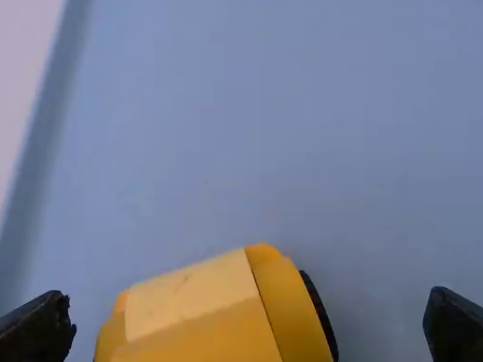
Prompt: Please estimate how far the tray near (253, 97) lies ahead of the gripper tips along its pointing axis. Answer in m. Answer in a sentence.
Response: The fingertips would draw level with the tray near (253, 97) after a forward move of 0.084 m.

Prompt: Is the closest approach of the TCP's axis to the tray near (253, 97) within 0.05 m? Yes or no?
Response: yes

